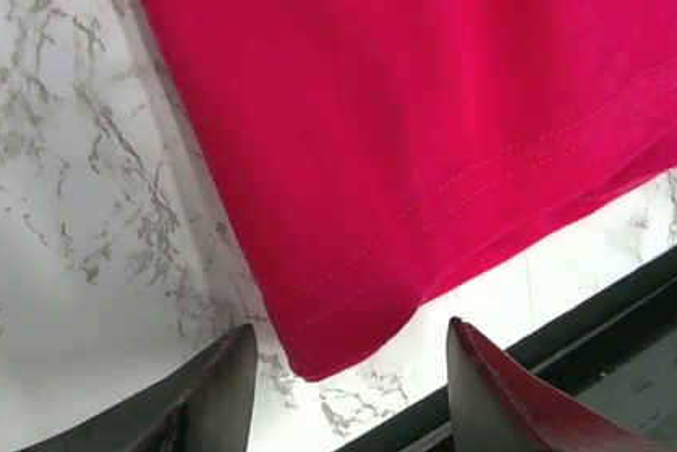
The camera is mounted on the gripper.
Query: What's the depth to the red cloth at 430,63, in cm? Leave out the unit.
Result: 14.6
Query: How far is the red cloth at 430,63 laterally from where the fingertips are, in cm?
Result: 1.9 right
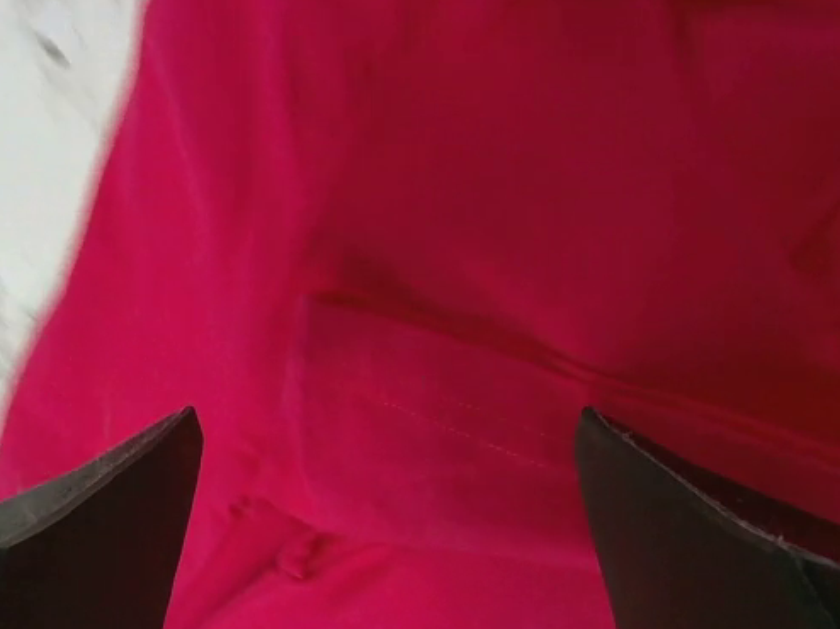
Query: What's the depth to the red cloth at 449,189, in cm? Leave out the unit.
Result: 15.4
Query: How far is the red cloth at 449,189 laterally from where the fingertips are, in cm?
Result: 1.5 right
